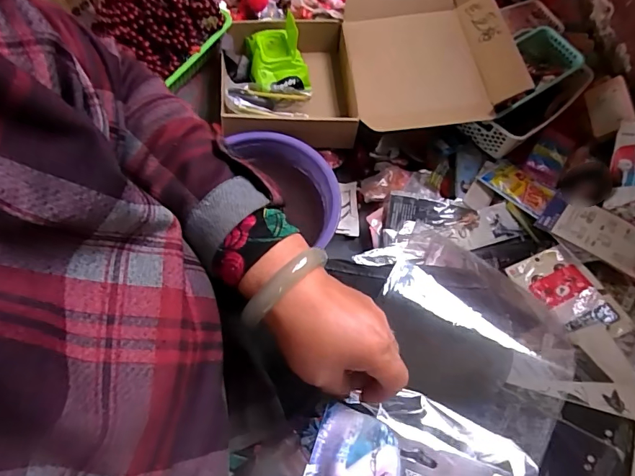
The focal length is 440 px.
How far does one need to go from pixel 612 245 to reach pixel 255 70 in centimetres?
78.8

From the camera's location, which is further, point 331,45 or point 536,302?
point 331,45

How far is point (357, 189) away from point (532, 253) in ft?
1.164

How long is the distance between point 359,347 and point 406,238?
53.1 centimetres

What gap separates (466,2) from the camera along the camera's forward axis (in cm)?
96.9

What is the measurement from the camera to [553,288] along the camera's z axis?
2.476 ft

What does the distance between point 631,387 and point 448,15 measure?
32.02 inches

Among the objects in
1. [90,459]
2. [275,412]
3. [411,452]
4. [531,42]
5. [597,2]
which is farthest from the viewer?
[597,2]

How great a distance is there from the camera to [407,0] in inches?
39.62

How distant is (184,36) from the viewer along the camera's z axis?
95.7 cm

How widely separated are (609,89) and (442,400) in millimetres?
906

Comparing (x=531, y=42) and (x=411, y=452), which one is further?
(x=531, y=42)

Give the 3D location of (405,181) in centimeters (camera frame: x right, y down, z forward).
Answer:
(17.6, -11.3, 87.0)

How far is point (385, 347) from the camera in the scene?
288mm

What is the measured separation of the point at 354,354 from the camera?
285mm

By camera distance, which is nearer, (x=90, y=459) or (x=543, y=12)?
(x=90, y=459)

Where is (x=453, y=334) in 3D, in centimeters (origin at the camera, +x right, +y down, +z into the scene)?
(11.6, 8.2, 36.8)

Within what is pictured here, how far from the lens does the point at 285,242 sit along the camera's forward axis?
294mm

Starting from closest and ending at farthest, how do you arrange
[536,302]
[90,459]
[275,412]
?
[90,459], [275,412], [536,302]

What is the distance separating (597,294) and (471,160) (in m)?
0.358

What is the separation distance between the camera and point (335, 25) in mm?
1029

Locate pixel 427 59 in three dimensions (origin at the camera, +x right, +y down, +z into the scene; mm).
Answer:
(255, -415, 1015)

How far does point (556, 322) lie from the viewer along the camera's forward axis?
721mm
